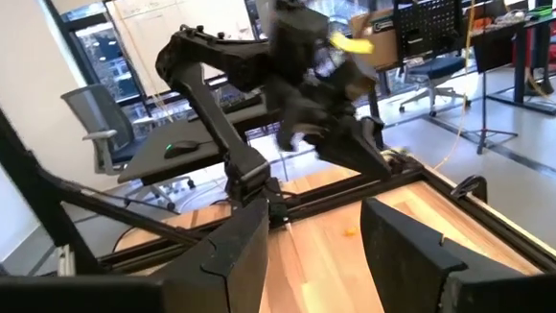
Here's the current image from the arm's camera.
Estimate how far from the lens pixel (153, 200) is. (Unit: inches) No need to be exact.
roughly 116 inches
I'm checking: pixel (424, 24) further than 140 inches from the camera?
no
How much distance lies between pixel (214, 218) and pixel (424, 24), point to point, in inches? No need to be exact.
roughly 79 inches
